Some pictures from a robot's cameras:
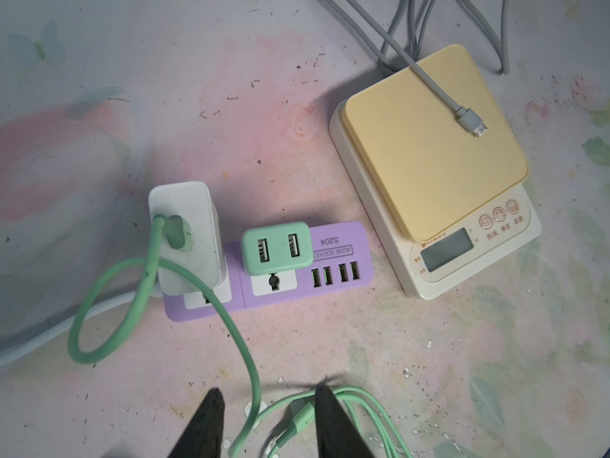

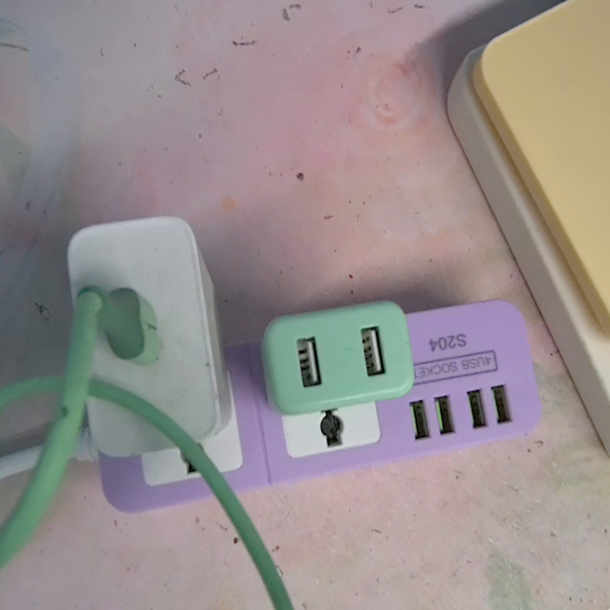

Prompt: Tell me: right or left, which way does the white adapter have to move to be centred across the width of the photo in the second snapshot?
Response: Right

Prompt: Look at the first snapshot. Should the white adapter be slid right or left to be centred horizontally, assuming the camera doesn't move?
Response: Right

